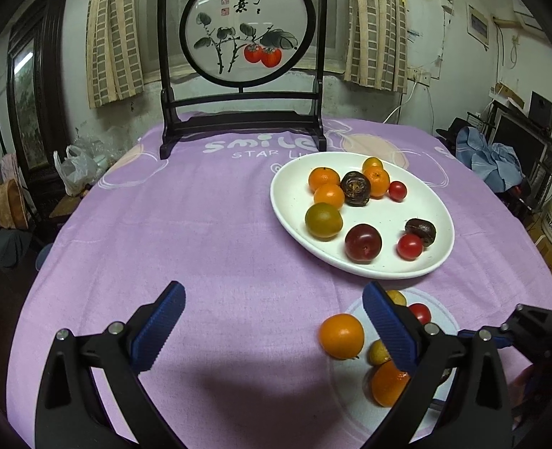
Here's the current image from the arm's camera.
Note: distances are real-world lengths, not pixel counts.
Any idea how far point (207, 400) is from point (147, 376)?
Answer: 5.6 centimeters
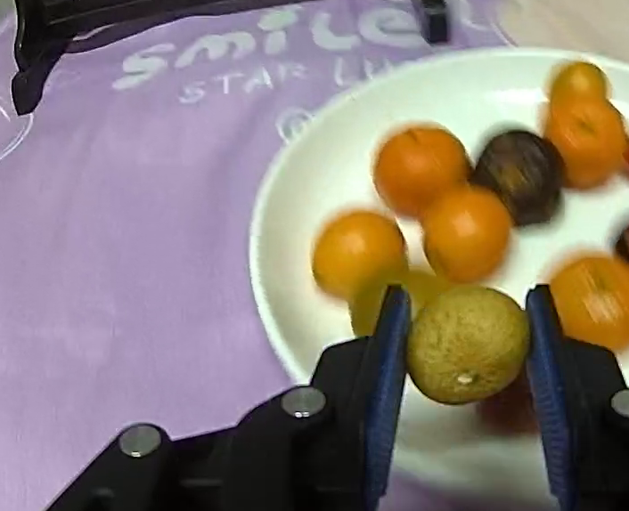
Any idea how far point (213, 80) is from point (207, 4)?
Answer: 11.8 centimeters
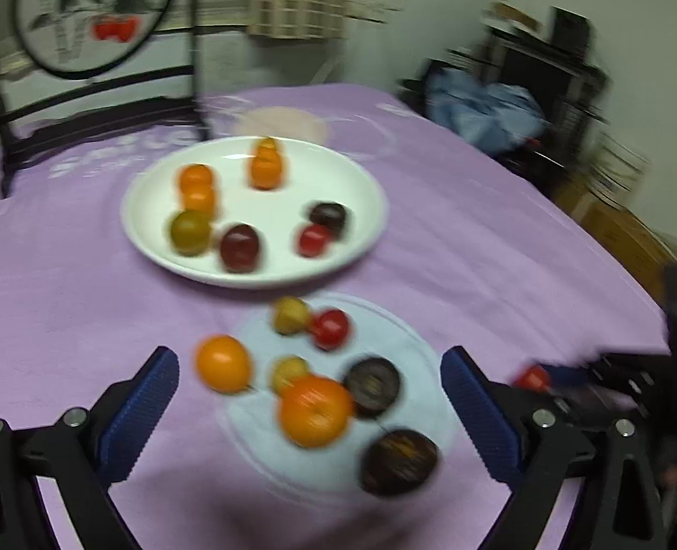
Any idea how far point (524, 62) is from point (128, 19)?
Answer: 157.1 centimeters
